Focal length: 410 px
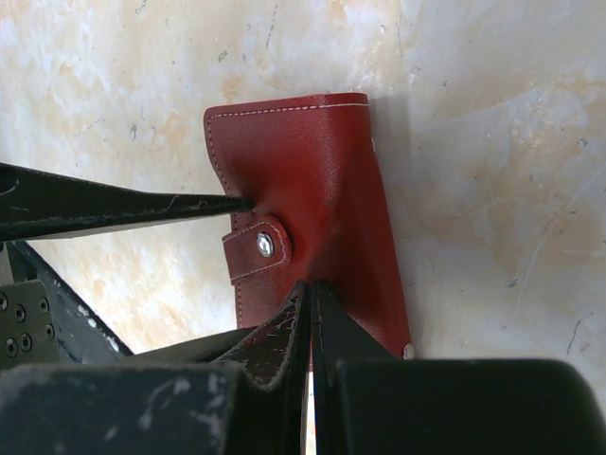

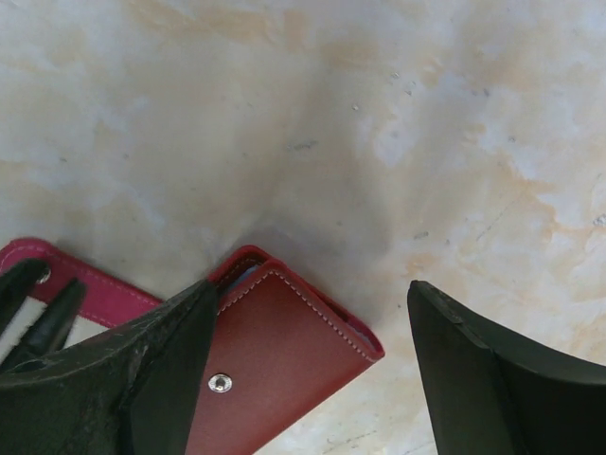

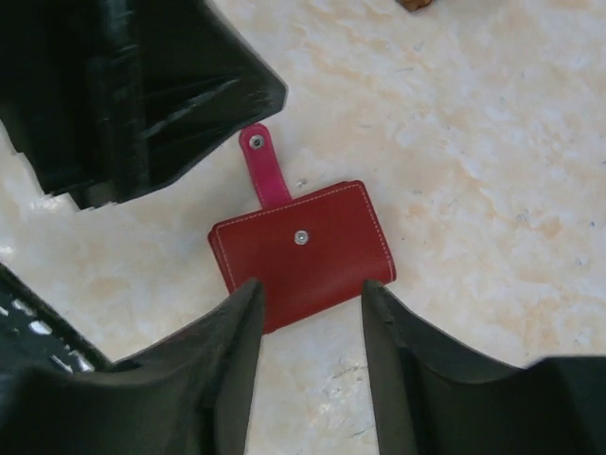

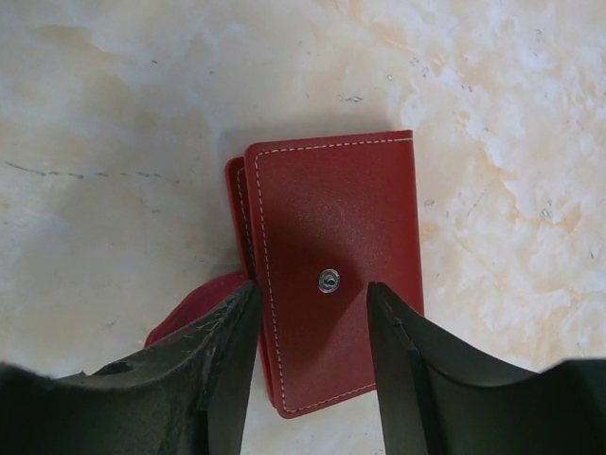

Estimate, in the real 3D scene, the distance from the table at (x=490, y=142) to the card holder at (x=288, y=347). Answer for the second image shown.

108 mm

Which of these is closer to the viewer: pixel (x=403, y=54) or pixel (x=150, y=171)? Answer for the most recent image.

Pixel (x=150, y=171)

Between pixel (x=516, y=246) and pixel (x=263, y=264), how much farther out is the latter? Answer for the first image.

42 mm

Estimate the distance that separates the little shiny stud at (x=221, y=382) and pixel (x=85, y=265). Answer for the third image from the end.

66 mm

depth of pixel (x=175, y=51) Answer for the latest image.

139 mm

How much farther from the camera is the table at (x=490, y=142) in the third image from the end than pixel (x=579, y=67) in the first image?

50 mm

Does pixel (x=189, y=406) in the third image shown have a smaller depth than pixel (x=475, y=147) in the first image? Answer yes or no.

Yes

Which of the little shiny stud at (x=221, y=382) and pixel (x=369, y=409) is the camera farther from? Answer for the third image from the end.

Pixel (x=369, y=409)

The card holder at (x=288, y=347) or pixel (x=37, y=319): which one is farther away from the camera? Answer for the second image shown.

The card holder at (x=288, y=347)

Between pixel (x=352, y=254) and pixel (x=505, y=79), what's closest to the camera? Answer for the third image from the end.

Pixel (x=505, y=79)

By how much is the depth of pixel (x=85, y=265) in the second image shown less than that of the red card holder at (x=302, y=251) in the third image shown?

113 mm

